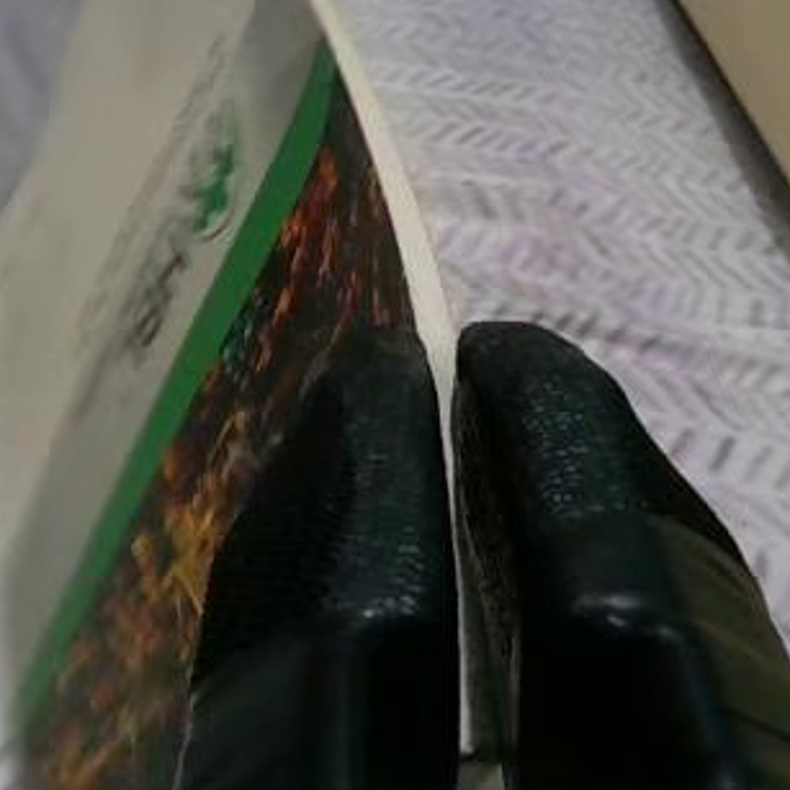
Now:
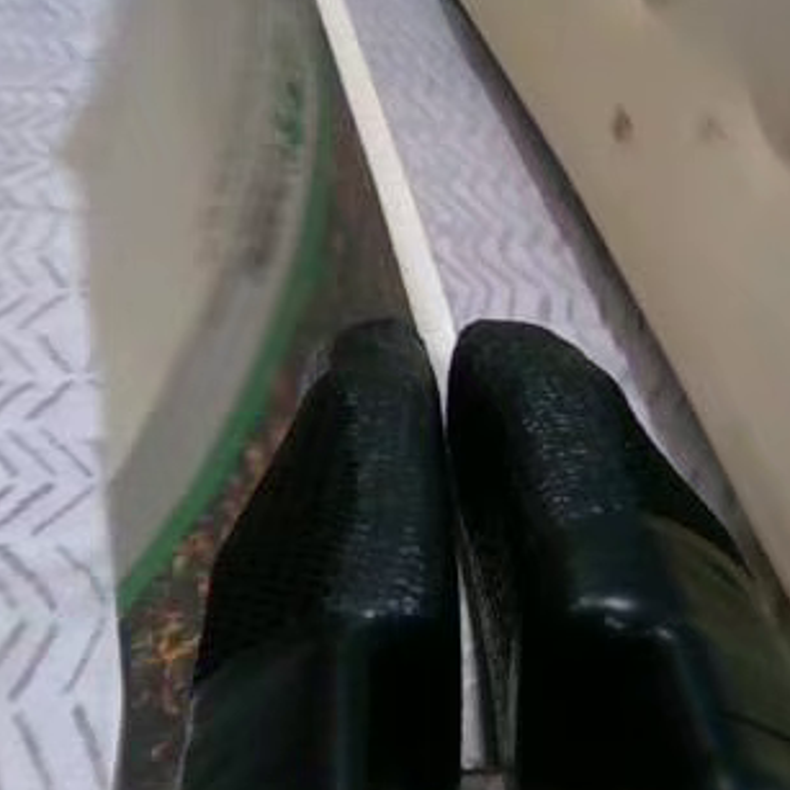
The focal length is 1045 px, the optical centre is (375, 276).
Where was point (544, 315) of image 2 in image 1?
[755, 318]
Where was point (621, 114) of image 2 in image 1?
out of view
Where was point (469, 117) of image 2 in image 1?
[680, 111]
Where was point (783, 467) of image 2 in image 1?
out of view
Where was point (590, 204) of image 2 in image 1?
out of view
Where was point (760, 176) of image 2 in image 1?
out of view
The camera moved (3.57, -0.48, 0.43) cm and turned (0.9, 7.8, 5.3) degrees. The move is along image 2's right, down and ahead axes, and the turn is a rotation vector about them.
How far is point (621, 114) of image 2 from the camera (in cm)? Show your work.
Same point in image 1: out of view, so can't triangulate
Depth by eye ≈ 58.0 cm
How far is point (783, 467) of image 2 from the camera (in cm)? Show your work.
Same point in image 1: out of view, so can't triangulate
Depth by eye ≈ 41.2 cm
